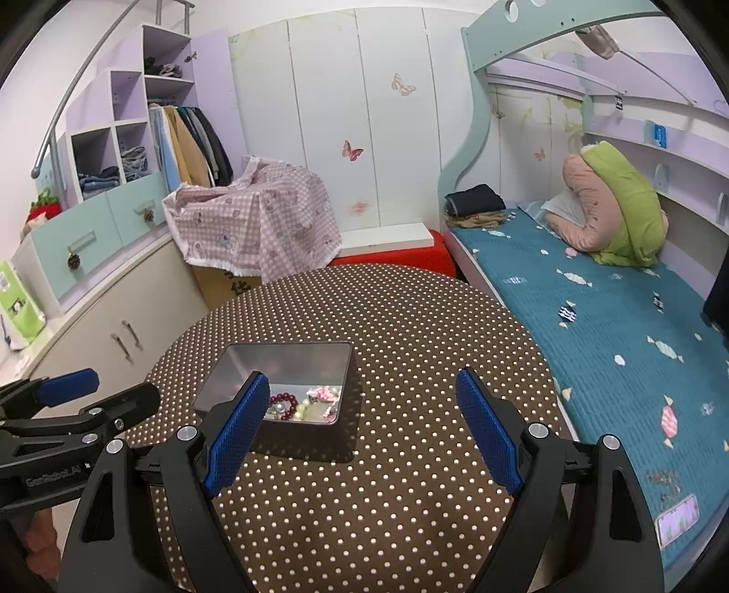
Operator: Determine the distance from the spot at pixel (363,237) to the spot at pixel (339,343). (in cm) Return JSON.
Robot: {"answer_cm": 142}
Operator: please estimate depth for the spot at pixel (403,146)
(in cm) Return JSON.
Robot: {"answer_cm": 146}
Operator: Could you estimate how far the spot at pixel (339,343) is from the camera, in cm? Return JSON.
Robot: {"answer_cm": 27}
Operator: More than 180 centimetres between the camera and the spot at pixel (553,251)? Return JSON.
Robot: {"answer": false}
